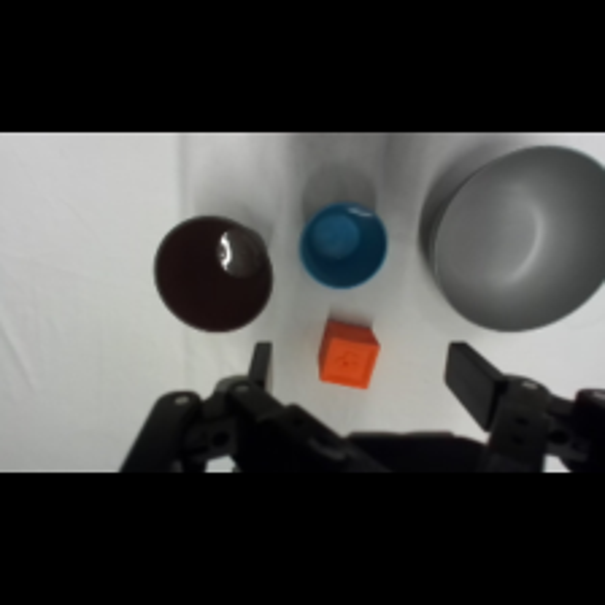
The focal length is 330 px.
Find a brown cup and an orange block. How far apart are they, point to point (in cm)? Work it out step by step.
Brown cup: at (214, 274), depth ≈ 35.4 cm
Orange block: at (349, 355), depth ≈ 35.5 cm
Difference across the image ≈ 17.1 cm
Depth difference = 35.5 − 35.4 = 0.1 cm
Distance = √(difference across the image² + depth difference²) = √(17.1² + 0.1²) = 17.1 cm
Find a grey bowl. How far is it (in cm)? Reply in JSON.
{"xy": [519, 247], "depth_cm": 35.8}
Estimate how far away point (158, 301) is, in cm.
38.9
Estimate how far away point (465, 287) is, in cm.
36.4
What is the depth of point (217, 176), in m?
0.348
